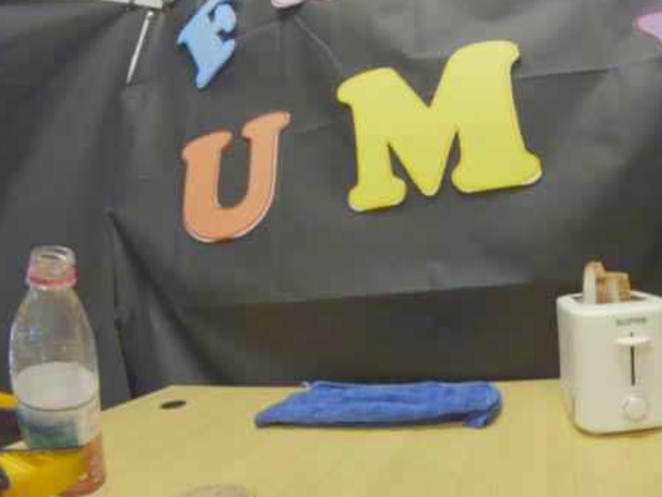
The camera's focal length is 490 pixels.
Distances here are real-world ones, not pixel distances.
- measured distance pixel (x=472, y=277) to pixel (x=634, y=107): 39.7 cm.
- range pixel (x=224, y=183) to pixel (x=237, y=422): 60.0 cm.
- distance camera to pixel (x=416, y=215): 79.4 cm.
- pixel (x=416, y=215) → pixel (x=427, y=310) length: 18.1 cm.
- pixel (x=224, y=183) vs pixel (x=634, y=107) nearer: Pixel (x=634, y=107).
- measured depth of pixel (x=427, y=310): 75.8 cm.
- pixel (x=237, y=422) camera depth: 70.1 cm.
